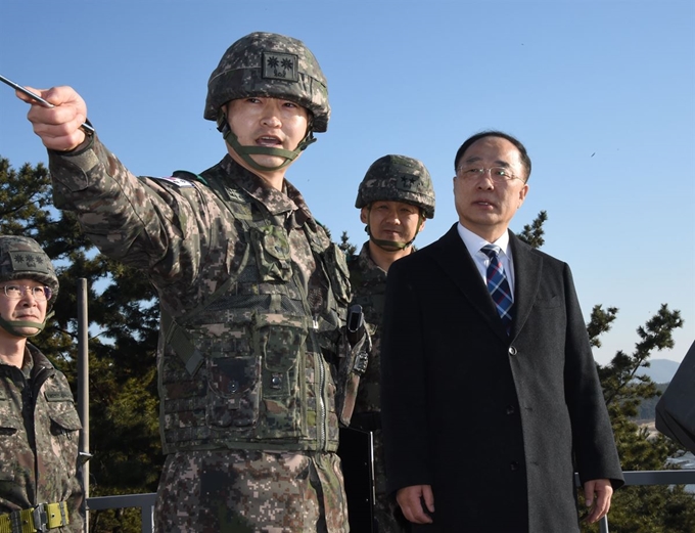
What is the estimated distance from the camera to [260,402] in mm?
3549

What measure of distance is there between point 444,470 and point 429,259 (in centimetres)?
95

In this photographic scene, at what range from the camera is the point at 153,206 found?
329cm

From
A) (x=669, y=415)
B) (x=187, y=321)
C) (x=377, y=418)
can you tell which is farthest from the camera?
(x=377, y=418)

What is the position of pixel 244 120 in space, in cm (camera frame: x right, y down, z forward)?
(-43, -62, 407)

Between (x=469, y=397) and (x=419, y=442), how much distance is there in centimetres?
28

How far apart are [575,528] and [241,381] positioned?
162 centimetres

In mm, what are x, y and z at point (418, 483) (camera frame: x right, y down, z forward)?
(288, 880, 3900)

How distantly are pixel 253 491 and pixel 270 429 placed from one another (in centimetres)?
23

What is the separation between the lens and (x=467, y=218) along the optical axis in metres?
4.41

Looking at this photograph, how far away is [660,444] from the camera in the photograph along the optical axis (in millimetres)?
24141

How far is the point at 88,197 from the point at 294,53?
4.93 feet

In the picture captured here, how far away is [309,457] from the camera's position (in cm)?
367

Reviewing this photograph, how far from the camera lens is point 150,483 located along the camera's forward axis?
2034cm

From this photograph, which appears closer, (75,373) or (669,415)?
(669,415)

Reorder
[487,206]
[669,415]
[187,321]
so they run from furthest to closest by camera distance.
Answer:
[487,206]
[187,321]
[669,415]

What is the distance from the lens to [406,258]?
4.38 meters

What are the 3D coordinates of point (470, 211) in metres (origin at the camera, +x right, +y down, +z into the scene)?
(0.56, -0.25, 4.36)

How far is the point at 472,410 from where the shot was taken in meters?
4.00

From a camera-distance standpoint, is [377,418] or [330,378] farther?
[377,418]

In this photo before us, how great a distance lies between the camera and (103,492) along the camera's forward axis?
803 inches

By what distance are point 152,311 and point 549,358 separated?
19.8 m

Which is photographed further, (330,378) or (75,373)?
(75,373)
